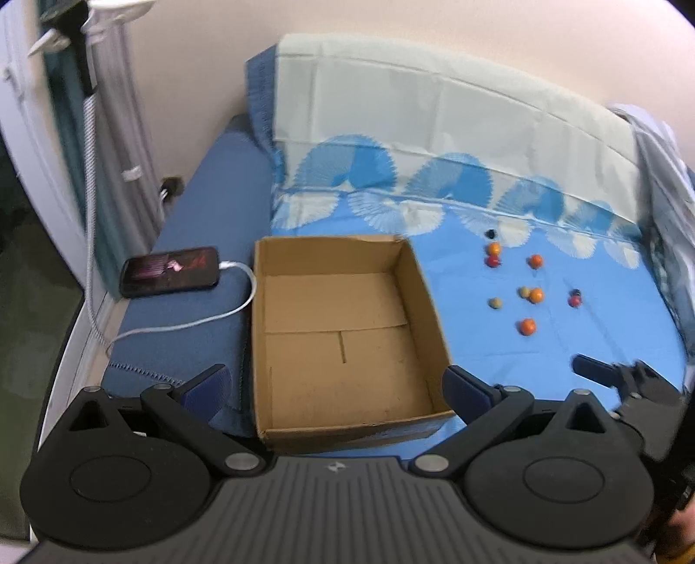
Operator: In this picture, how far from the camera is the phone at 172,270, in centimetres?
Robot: 43.5 cm
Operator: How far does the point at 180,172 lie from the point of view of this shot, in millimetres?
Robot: 1000 mm
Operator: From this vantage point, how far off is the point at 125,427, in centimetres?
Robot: 6.3 cm
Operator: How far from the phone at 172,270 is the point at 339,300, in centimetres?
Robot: 31.0 cm
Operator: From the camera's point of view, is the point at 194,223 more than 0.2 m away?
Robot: yep
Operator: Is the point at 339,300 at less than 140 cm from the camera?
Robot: yep
